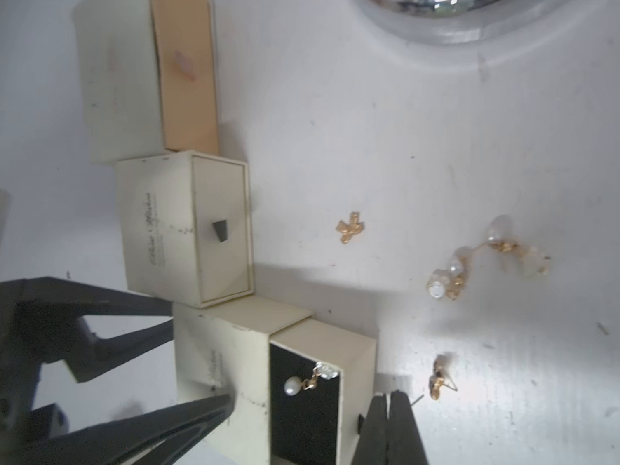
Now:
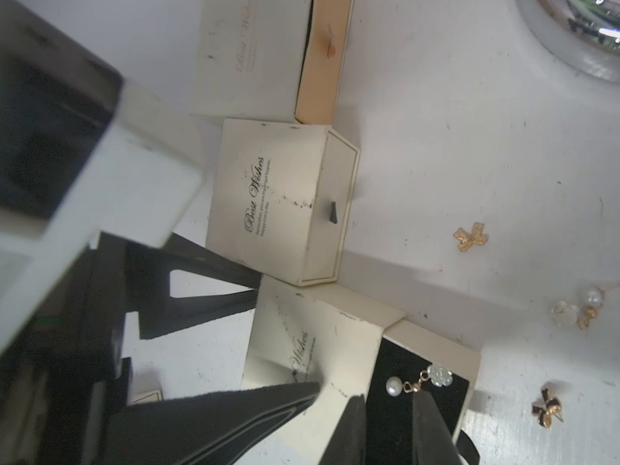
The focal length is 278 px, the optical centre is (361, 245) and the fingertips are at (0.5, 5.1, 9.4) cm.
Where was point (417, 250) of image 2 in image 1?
[311, 250]
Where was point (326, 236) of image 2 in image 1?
[225, 254]
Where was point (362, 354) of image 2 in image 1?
[257, 362]
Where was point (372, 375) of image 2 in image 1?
[269, 380]
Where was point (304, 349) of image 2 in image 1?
[215, 365]
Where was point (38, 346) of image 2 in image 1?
out of view
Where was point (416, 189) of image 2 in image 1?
[300, 190]
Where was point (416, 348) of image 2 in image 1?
[299, 347]
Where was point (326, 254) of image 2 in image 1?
[230, 271]
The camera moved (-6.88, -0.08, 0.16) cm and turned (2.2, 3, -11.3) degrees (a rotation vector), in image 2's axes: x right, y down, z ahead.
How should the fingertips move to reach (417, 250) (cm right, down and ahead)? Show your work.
Same point in image 1: (311, 250)
Lens distortion: small
Without the rotation = (311, 250) rotated by (-2.2, -3, 11.3) degrees = (295, 249)
Disparity in x = 295 - 417 = -122 px
Pixels from centre = 295 - 361 = -66 px
Depth = (focal length * move right - pixels from centre * move ahead) / disparity = (278 * (-6.88) - (-66) * 0.16) / (-122) = (-1912.64 - (-10.56)) / (-122) = -1902.08 / (-122) = 15.6 cm
Right of the camera = (x - centre x) * depth / focal length = (417 - 361) * 15.6 / 278 = 3.1 cm
Down from the camera = (y - centre y) * depth / focal length = (250 - 245) * 15.6 / 278 = 0.3 cm
From the fingertips = (right, down, depth) - fingertips = (3.1, 0.3, 15.6) - (0.5, 5.1, 9.4) = (2.6, -4.8, 6.2) cm
If I closed now, would that point be between the fingertips? no
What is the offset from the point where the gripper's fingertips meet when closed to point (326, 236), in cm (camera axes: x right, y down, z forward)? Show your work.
Same point in image 1: (225, 254)
Lens distortion: small
Without the rotation = (225, 254) rotated by (-2.2, -3, 11.3) degrees = (206, 236)
Disparity in x = 206 - 326 = -120 px
Pixels from centre = 206 - 361 = -155 px
Depth = (focal length * move right - pixels from centre * move ahead) / disparity = (278 * (-6.88) - (-155) * 0.16) / (-120) = (-1912.64 - (-24.8)) / (-120) = -1887.84 / (-120) = 15.7 cm
Right of the camera = (x - centre x) * depth / focal length = (326 - 361) * 15.7 / 278 = -2.0 cm
Down from the camera = (y - centre y) * depth / focal length = (236 - 245) * 15.7 / 278 = -0.5 cm
From the fingertips = (right, down, depth) - fingertips = (-2.0, -0.5, 15.7) - (0.5, 5.1, 9.4) = (-2.5, -5.6, 6.3) cm
If I closed now, would that point be between the fingertips? no
